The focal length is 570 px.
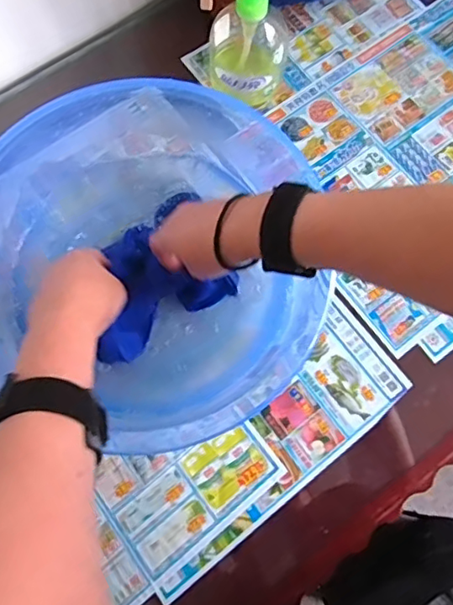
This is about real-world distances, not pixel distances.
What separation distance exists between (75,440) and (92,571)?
0.063 metres

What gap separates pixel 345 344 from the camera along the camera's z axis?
1.901 feet

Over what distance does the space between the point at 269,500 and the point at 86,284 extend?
28.2cm

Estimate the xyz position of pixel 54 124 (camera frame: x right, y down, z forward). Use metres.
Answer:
(-0.162, -0.167, 0.517)

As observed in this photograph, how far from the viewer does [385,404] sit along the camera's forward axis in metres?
0.567

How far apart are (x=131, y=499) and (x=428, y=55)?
0.591 m

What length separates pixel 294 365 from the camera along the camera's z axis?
566 mm

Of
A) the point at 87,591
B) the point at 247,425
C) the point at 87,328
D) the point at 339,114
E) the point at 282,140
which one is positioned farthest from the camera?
the point at 339,114

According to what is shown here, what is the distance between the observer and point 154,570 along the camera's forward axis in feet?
1.741

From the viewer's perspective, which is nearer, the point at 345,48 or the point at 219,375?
the point at 219,375

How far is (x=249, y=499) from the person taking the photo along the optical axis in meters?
0.547

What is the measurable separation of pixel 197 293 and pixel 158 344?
0.062 metres

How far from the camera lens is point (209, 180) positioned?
58.2 centimetres

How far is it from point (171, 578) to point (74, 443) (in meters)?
0.270

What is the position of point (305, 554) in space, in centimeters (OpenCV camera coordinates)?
(6.9, 21.7, 53.5)

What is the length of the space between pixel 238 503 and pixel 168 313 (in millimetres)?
182

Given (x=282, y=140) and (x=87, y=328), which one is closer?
(x=87, y=328)

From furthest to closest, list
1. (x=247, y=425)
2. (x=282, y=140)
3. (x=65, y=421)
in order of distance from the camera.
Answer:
(x=247, y=425) → (x=282, y=140) → (x=65, y=421)

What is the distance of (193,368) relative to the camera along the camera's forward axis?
0.552 m

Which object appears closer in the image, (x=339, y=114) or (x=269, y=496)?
(x=269, y=496)

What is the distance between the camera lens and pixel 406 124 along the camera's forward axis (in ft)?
2.111

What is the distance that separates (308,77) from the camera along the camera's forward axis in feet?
2.158

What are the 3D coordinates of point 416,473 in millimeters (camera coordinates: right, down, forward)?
(176, 156, 559)
